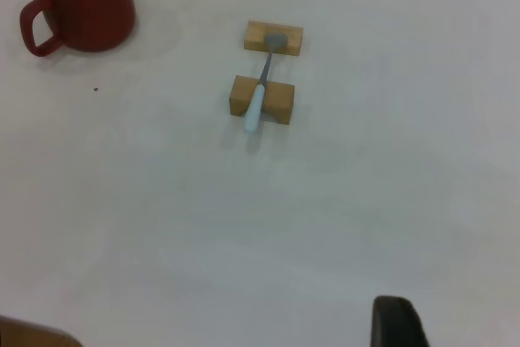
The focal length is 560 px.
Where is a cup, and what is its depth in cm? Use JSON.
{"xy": [77, 8], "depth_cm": 54.7}
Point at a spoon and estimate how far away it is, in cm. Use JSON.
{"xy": [258, 105], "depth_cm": 53.3}
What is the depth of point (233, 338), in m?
0.46
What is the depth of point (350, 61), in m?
0.60
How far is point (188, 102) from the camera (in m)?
0.57
